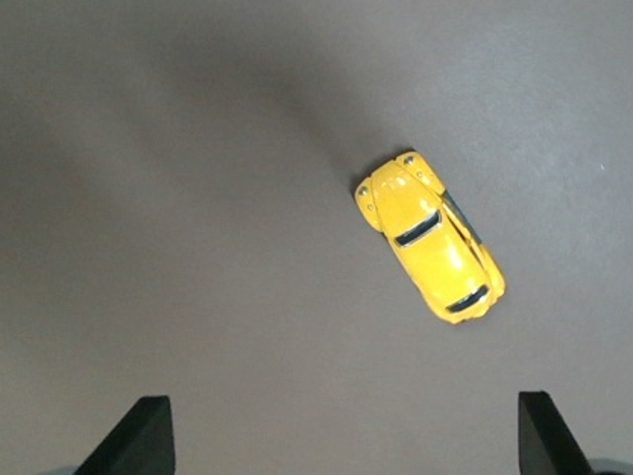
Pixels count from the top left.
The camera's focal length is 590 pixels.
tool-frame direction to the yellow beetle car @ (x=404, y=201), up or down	up
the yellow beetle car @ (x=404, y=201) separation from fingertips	14.9 centimetres
